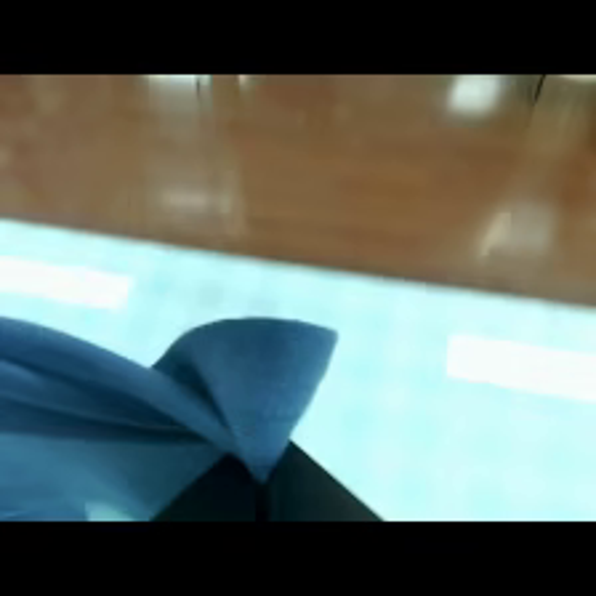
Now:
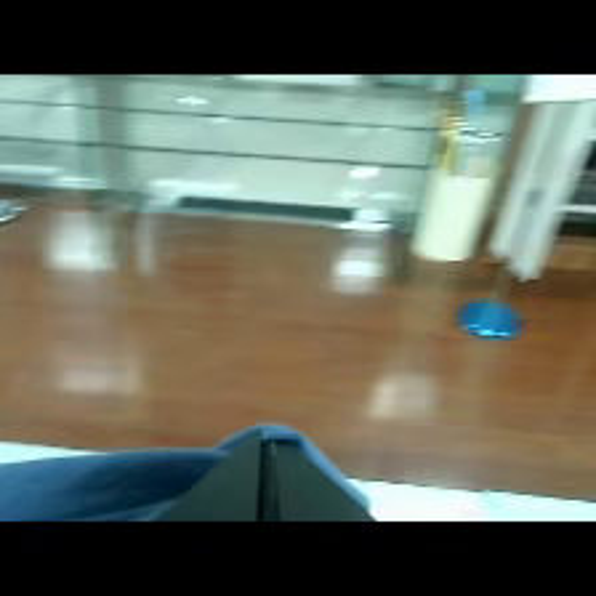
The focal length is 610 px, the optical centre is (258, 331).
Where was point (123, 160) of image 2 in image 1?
out of view
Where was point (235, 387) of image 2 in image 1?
[336, 210]
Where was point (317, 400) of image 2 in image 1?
[424, 226]
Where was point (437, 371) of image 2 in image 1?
[563, 200]
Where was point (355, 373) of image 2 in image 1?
[467, 200]
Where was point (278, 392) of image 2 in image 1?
[381, 217]
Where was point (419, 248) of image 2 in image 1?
out of view
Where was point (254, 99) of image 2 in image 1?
out of view
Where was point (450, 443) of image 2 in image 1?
[569, 275]
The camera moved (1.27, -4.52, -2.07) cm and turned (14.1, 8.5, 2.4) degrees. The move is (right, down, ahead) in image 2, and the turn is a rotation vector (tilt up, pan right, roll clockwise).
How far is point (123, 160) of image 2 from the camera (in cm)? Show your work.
In image 1: out of view, so can't triangulate
Depth ≈ 153.6 cm
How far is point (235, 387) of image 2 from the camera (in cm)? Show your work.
In image 1: (336, 210)
Lens distortion: small
With the camera's turn undone = (336, 210) rotated by (-14.1, -8.5, -2.4) degrees = (242, 361)
Parallax in y = 361 - 387 = -26 px
Pixels from centre = 361 - 331 = 30 px
Depth = (focal length * move down - pixels from centre * move ahead) / parallax = (610 * (-4.52) - 30 * (-2.07)) / (-26) = (-2757.2 - (-62.1)) / (-26) = -2695.1 / (-26) = 103.7 cm
